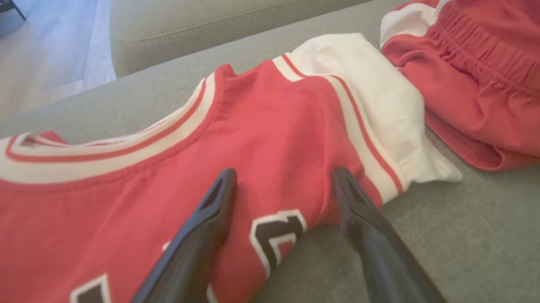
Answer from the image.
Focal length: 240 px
I want to know how far the spot at (97, 176) is from the camera.
a) 3.2 centimeters
b) 12.9 centimeters
c) 1.6 centimeters
d) 6.5 centimeters
b) 12.9 centimeters
Guess how far the spot at (272, 187) is from the lens.
a) 10.0 centimeters
b) 20.0 centimeters
c) 5.0 centimeters
d) 2.5 centimeters
a) 10.0 centimeters
camera to the spot at (414, 270) distance pls
a) 2.8 centimeters
b) 5.9 centimeters
b) 5.9 centimeters
Of the spot at (166, 104) and the spot at (425, 161), which is a longer way from the camera?
a) the spot at (166, 104)
b) the spot at (425, 161)
a) the spot at (166, 104)
Quick one: the spot at (387, 41) nearer the lens than the spot at (58, 191)?
a) Yes
b) No
b) No
